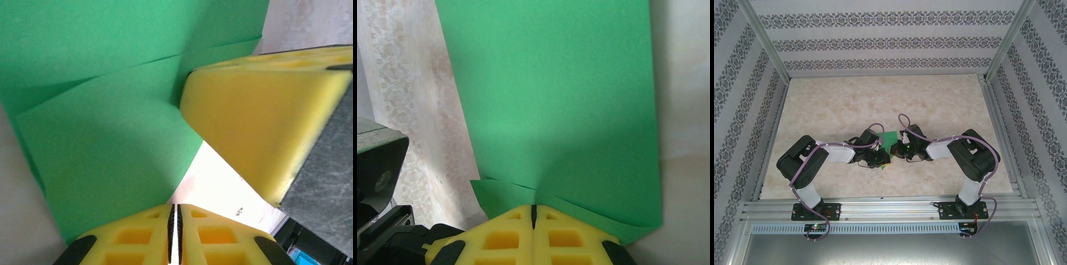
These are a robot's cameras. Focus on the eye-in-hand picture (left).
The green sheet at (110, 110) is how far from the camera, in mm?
57
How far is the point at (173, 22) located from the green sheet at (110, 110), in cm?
3.0
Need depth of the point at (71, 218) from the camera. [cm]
6.1
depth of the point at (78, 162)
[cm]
5.6
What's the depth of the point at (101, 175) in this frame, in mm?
63
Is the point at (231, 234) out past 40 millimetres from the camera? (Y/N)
Y
